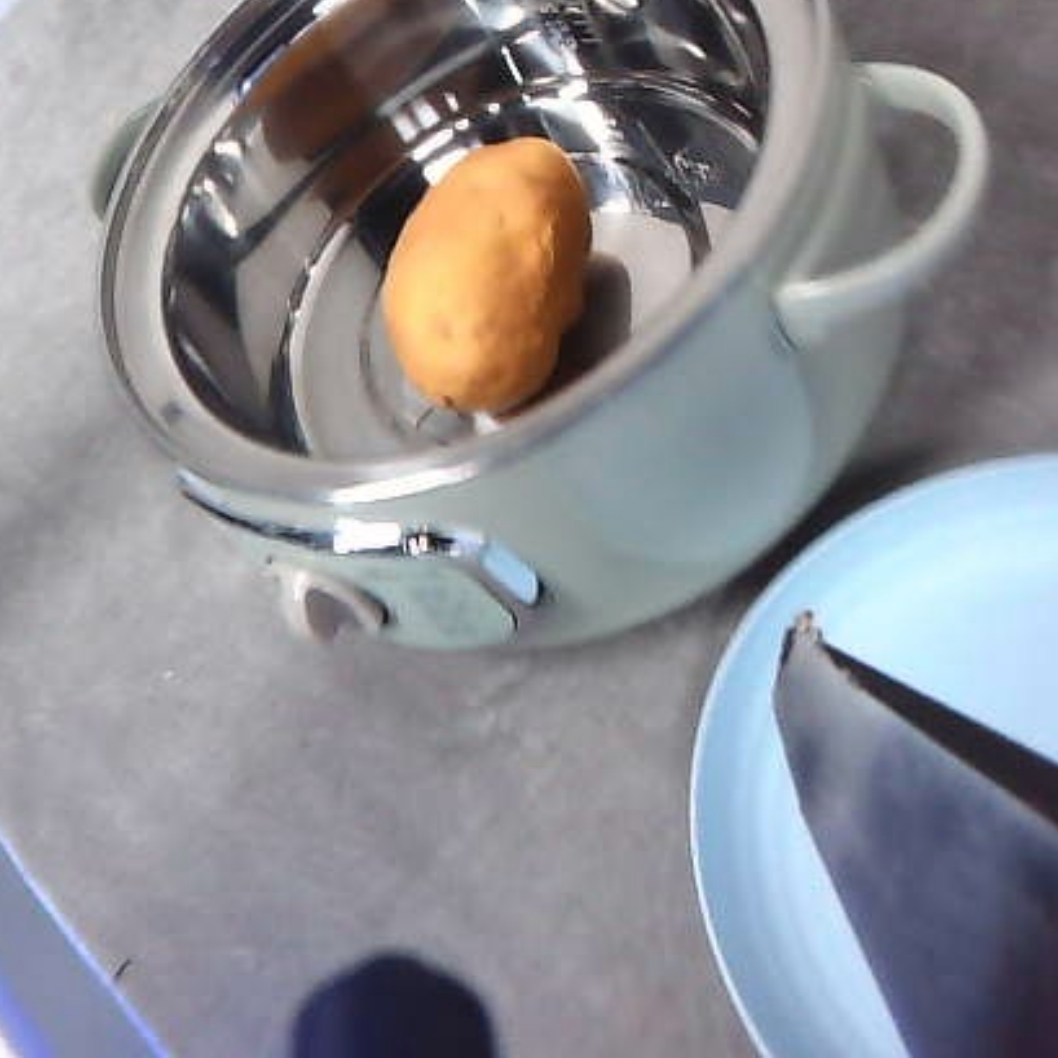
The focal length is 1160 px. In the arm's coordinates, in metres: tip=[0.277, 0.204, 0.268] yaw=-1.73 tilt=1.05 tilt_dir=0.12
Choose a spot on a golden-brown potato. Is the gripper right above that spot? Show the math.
Golden-brown potato: pixel (490, 270)
Where the gripper would land: (739, 1004)
Gap right in the image ≈ -0.027 m
Gap up in the image ≈ 0.194 m
Image right, in the arm's axes = (cos(yaw), sin(yaw)) = (cos(-1.73), sin(-1.73)) = (-0.159, -0.987)
Image up, in the arm's axes = (-sin(yaw), cos(yaw)) = (0.987, -0.159)
Move = gap right × image right + gap up × image up = -0.027 × (-0.159, -0.987) + 0.194 × (0.987, -0.159) = (0.196, -0.004) m
Target = tip + move = (0.277, 0.204) + (0.196, -0.004) = (0.473, 0.200) m
Length of the move = √(0.196² + (-0.004)²) = 0.196 m
Lined up (within 0.02 m)? 0.196 ≥ 0.02, so no
